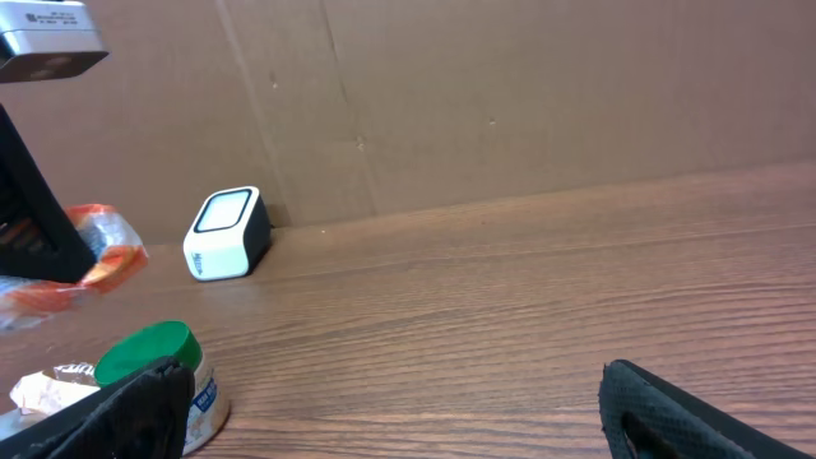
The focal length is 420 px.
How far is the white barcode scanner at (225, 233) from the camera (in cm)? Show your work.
Physical size ≈ 11.8 cm
Edge pixels: (184, 241), (271, 226)
Size in pixels = √((271 - 184)² + (241 - 226)²) = 88 px
Distance from the camera = focal length × physical size / size in pixels = 420 × 11.8 / 88 = 56.3 cm
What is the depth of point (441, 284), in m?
0.445
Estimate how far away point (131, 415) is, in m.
0.075
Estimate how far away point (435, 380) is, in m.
0.329
